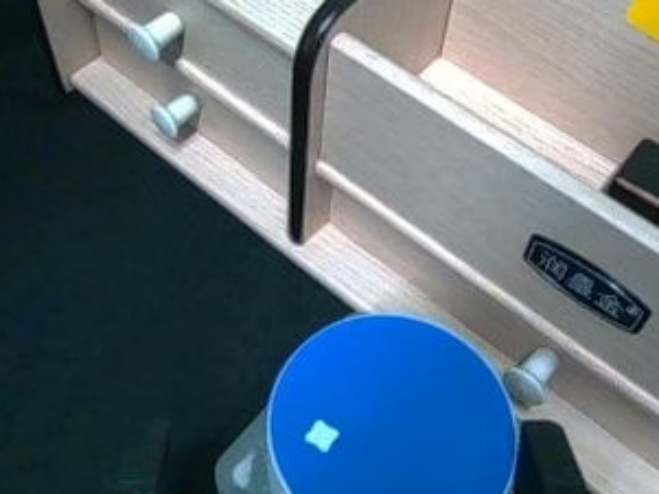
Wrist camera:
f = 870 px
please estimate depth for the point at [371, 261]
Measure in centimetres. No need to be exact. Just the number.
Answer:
27
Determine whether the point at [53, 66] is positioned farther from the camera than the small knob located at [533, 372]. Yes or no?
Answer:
yes
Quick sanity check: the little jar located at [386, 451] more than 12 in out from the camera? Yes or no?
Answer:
no
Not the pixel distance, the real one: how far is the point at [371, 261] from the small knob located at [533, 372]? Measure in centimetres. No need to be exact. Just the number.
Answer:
6
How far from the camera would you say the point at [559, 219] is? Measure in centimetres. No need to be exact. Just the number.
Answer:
19
